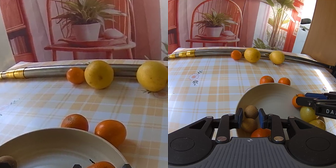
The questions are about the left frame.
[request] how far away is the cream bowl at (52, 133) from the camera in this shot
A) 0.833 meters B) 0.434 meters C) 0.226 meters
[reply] C
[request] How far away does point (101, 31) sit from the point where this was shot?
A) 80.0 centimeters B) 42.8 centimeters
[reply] A
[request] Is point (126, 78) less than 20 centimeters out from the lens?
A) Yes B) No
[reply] B
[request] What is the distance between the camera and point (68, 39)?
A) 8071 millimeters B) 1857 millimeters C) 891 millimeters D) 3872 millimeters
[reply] C
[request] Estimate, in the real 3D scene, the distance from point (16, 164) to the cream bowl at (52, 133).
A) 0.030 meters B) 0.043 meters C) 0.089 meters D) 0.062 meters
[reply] D
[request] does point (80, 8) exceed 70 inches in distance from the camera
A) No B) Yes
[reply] A
